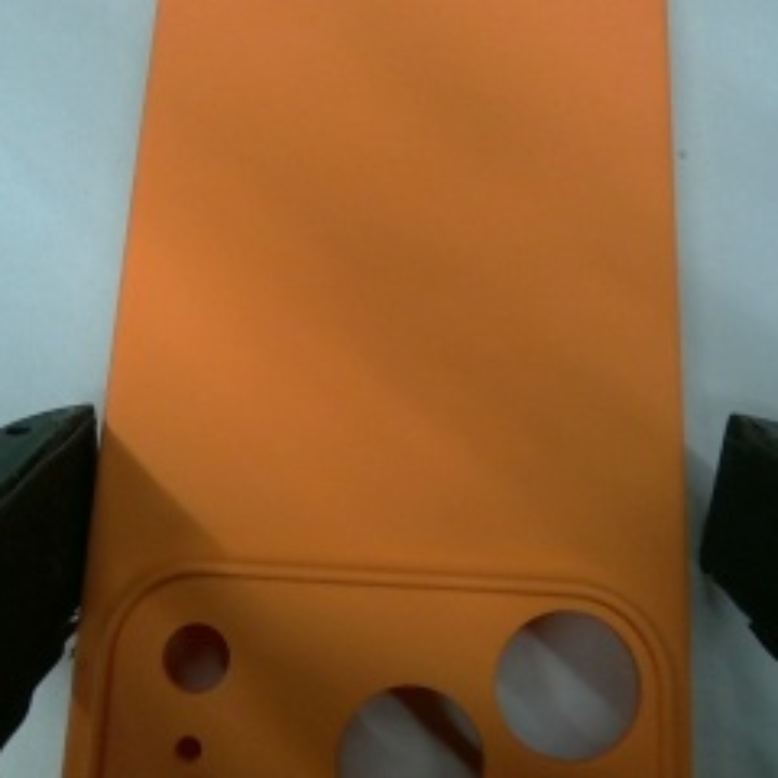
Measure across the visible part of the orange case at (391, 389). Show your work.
Actual size ≈ 6.7 cm
Opposite edges: (108, 389), (679, 389)
Size in the image = 679 − 108 = 571 px
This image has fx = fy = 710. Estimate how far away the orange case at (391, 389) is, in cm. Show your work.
Depth = focal length × actual size / size in the image = 710 × 6.7 / 571 = 8.3 cm
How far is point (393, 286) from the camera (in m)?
0.084
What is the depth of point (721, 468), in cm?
8.3
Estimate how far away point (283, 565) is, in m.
0.077
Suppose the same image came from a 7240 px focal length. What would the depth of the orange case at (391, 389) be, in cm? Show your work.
Depth = focal length × actual size / size in the image = 7240 × 6.7 / 571 = 85.0 cm
